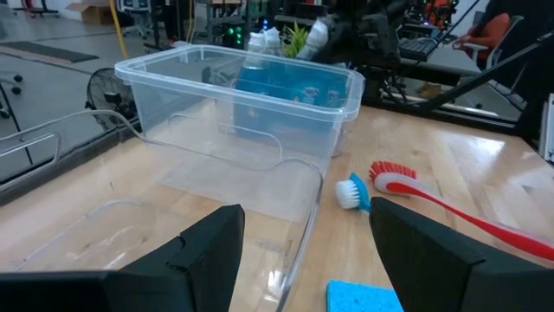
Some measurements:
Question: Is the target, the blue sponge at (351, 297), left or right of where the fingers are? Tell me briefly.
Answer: Right!

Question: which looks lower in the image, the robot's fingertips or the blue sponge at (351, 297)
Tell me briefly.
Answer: In the image, the blue sponge at (351, 297) appears lower than the robot's fingertips.

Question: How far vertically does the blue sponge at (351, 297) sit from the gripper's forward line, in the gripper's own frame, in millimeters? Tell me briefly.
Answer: Approximately 139 mm down.

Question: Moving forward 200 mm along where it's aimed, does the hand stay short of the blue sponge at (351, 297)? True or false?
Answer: false

